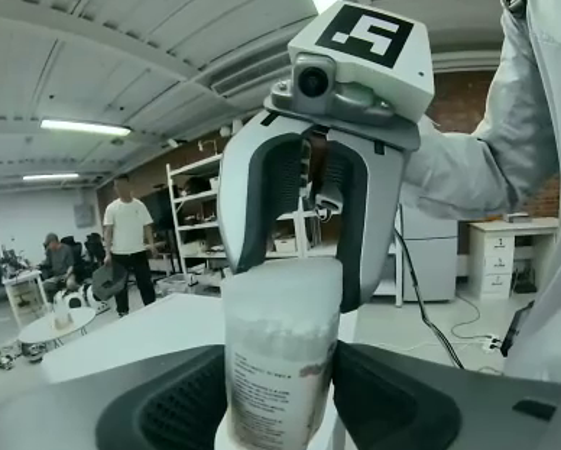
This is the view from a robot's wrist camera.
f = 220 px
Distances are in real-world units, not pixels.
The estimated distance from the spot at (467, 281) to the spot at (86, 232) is 8.17 meters.
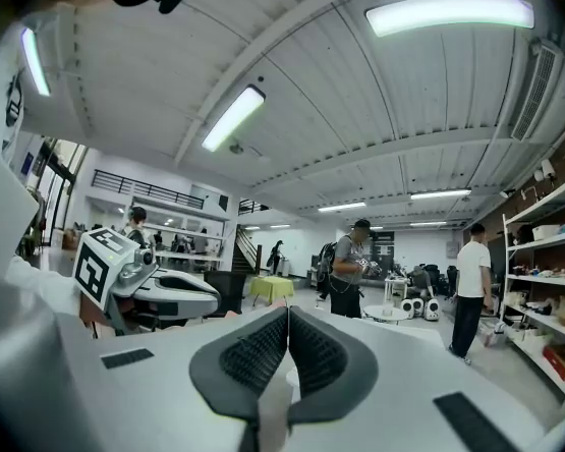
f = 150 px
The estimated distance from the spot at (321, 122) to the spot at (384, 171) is 1.75 meters.
